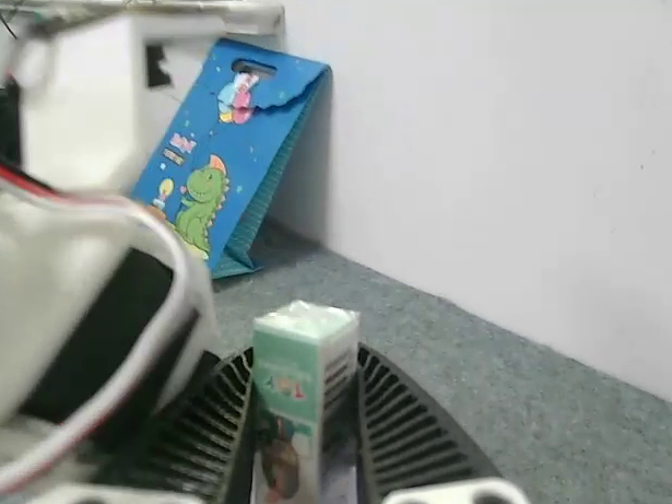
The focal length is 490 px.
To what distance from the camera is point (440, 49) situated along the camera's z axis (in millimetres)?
431

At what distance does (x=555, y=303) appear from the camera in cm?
44.1

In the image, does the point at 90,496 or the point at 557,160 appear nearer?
the point at 90,496

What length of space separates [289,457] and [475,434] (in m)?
0.296

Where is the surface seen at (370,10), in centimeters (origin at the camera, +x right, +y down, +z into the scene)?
(3.3, -22.9, 46.8)

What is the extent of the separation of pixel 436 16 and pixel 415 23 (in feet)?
0.071

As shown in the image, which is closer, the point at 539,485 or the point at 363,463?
the point at 363,463

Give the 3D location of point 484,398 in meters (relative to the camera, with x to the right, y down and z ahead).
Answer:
(0.119, 0.117, 0.394)

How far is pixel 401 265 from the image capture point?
552 millimetres

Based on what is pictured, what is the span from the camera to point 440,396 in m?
0.396

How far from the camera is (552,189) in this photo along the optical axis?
40.5cm

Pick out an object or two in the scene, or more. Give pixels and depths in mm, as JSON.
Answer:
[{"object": "blue gift bag", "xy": [228, 151], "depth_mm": 580}]

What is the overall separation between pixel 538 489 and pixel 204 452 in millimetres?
309

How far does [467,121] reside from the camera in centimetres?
43.7

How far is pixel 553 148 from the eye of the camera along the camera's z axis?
39.3 cm

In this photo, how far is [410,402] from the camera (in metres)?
0.101

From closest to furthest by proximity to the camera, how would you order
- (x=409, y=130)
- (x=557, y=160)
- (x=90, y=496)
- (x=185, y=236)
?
(x=90, y=496), (x=557, y=160), (x=409, y=130), (x=185, y=236)

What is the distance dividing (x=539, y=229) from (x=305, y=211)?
301 millimetres
